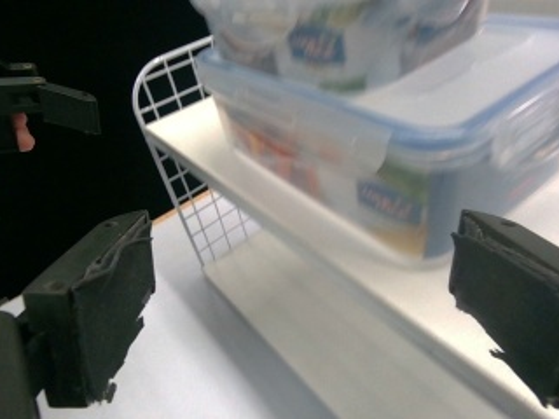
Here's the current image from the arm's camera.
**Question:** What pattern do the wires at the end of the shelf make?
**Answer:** A grid

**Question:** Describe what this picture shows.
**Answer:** A gripper's dark jaws are in front of a white shelf with a wire end panel, holding stacked clear plastic containers with blue trim.

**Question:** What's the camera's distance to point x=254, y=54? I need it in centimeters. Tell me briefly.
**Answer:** Somewhere near 20 cm.

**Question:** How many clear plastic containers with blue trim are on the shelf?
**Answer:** Two

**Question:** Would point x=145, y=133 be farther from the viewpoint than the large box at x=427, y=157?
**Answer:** yes

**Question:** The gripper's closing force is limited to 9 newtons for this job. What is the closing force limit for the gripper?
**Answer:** 9 newtons

